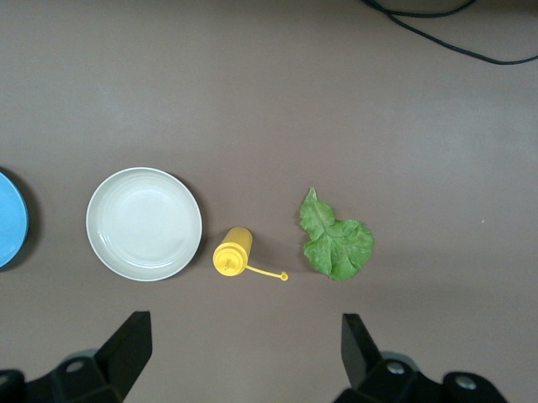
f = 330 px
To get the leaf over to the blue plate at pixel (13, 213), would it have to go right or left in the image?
left
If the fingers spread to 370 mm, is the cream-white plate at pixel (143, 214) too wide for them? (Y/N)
N
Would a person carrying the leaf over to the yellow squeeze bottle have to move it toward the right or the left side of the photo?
left
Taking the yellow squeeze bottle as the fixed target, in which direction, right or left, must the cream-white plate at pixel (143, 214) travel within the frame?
right
